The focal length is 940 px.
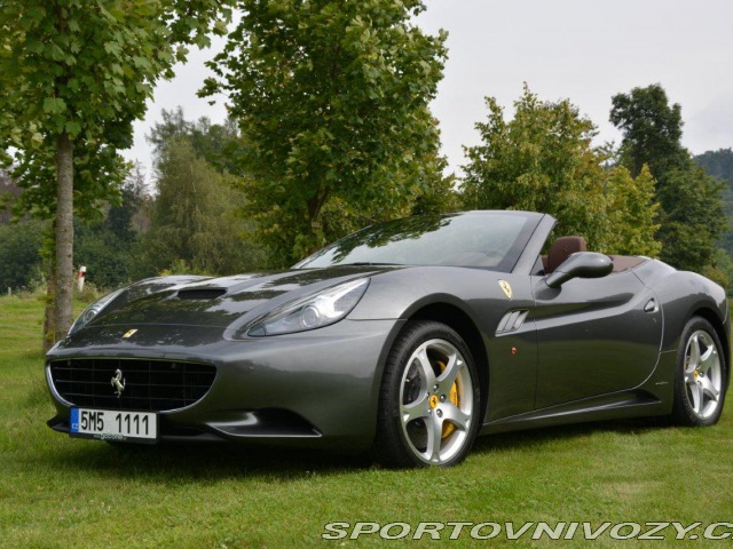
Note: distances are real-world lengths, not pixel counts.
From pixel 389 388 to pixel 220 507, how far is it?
104 cm

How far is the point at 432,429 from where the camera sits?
175 inches

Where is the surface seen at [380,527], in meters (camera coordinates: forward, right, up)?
(3.26, 0.05, -0.88)

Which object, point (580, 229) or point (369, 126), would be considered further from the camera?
point (580, 229)

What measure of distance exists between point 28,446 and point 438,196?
25709 mm

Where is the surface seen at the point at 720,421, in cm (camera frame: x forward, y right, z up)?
(671, 252, -105)

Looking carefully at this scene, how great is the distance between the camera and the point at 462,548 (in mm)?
3068

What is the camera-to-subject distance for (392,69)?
39.0 feet

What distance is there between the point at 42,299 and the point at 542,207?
21.6 metres

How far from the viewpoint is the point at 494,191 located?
102 feet

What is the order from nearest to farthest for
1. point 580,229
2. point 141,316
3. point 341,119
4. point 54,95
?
1. point 141,316
2. point 54,95
3. point 341,119
4. point 580,229

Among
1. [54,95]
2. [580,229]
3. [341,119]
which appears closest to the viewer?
[54,95]

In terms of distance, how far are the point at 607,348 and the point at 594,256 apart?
635mm

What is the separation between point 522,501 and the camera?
3.69 m

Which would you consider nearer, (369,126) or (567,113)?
(369,126)

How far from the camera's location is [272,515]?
11.1ft

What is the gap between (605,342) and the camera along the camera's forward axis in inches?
218

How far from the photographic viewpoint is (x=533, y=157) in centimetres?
3040

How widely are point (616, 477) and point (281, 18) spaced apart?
9.31 metres

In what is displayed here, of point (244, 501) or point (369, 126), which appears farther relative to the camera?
point (369, 126)

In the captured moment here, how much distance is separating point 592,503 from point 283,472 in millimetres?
1409

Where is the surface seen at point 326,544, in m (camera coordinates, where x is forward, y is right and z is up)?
(3.05, -0.13, -0.88)

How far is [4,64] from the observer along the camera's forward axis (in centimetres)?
758
